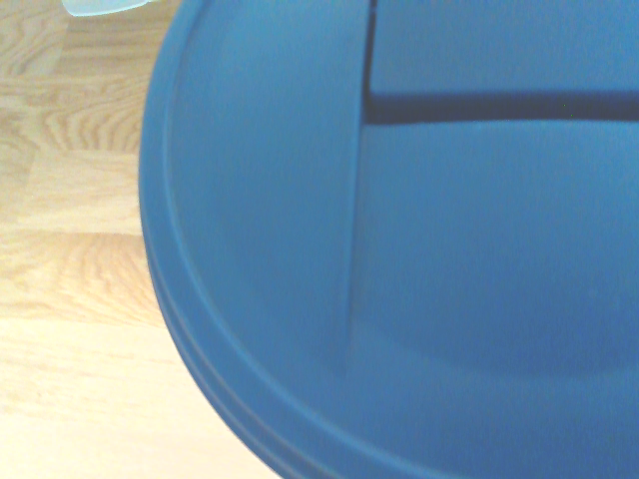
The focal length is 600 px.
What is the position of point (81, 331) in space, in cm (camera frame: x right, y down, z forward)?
(-13.3, 5.5, 34.0)

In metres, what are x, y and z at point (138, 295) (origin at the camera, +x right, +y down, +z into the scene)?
(-0.102, 0.035, 0.341)

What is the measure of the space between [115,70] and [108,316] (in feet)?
0.527

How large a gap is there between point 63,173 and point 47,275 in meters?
0.065

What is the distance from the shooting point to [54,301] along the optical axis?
0.348m

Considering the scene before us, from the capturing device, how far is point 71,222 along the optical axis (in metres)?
0.363

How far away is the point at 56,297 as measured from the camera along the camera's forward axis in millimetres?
348

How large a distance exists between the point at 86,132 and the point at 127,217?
0.067m

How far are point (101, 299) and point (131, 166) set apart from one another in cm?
8.3

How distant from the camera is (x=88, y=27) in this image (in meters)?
0.406

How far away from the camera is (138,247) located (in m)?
0.350

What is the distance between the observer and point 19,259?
360mm

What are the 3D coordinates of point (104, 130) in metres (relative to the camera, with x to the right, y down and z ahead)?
(-0.135, -0.065, 0.379)

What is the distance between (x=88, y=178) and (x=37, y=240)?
0.155 ft

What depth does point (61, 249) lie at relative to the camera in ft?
1.173

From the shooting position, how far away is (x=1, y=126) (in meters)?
0.393

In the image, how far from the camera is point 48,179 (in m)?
0.375
